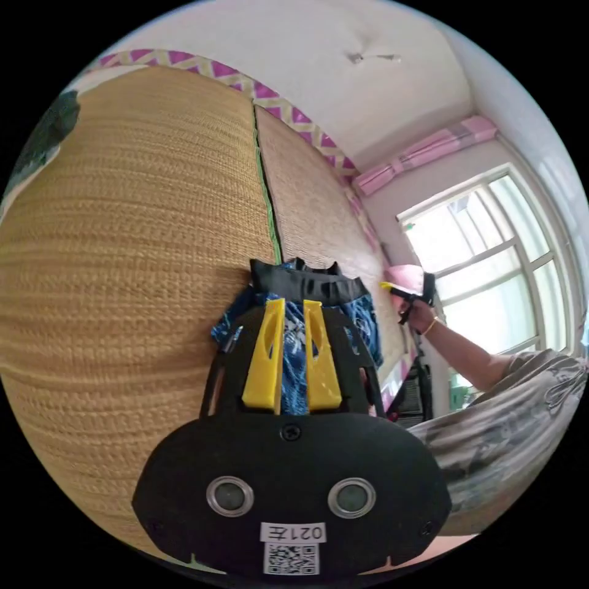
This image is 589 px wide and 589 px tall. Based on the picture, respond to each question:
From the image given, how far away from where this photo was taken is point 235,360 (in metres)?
0.077

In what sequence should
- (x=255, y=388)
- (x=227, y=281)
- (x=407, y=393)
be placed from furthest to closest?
(x=407, y=393), (x=227, y=281), (x=255, y=388)

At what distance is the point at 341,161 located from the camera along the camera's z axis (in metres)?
1.500

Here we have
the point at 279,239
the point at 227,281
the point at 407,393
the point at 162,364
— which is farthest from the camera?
the point at 407,393

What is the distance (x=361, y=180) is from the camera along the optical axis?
1.509 m

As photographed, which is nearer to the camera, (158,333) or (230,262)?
(158,333)

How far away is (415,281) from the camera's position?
0.975m

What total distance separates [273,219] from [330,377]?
399 millimetres

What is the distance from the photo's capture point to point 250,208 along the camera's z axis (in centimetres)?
34.2

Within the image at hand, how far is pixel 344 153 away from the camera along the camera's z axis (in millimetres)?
1395

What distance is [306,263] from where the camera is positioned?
0.438m

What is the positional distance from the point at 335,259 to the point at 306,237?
0.150m

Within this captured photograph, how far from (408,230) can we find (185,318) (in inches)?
75.60

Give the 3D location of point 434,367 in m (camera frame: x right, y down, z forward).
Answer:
(1.277, 0.628, 1.223)

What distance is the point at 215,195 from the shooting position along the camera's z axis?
0.278 m

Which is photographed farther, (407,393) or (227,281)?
(407,393)

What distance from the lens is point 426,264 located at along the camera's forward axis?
4.504ft

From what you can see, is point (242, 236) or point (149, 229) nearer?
point (149, 229)

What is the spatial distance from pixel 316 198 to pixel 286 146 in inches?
16.50

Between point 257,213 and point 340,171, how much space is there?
189.3cm

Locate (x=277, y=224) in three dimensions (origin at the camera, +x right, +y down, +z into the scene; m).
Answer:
(-0.045, -0.183, 0.400)

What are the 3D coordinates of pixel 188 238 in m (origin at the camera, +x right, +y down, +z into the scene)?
(-0.160, -0.090, 0.221)

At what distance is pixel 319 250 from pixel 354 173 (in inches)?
74.11
